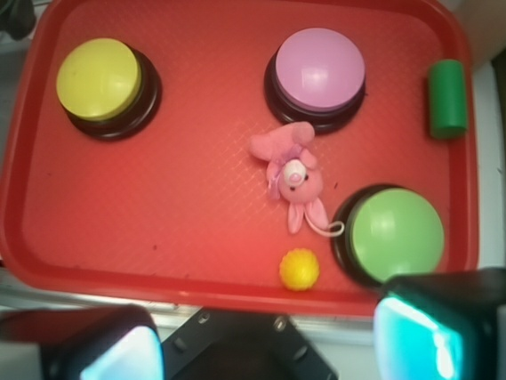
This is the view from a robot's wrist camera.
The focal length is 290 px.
Camera distance of the bunny located at (293, 173)?
252 mm.
Looking at the picture, what's the actual width of the pink button located at (317, 73)?
80 mm.
What's the range from the camera to the pink button located at (317, 73)?
254 mm.
